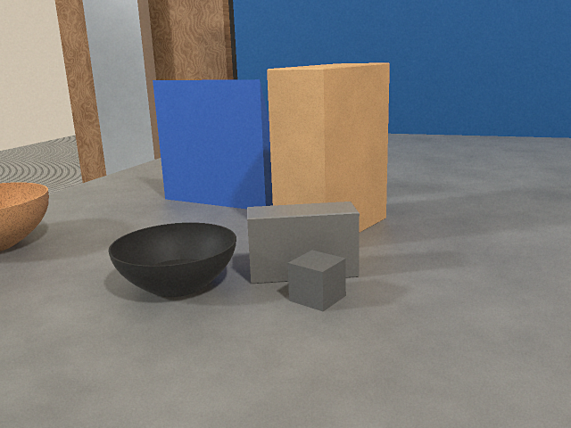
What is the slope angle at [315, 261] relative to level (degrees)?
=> 0 degrees
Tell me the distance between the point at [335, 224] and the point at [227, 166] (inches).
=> 8.3 inches
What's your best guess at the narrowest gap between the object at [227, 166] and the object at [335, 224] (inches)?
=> 5.7 inches
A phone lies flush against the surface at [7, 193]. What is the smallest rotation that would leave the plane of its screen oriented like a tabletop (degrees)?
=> 78 degrees
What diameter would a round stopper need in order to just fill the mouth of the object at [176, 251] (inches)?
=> 3.3 inches
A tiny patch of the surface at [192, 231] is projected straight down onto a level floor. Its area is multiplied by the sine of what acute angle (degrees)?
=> 17 degrees
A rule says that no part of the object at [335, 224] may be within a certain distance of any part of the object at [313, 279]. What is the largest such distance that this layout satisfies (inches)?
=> 0.4 inches
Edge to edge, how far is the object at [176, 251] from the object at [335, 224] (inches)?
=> 0.3 inches
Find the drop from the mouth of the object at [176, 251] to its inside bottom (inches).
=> 0.9 inches
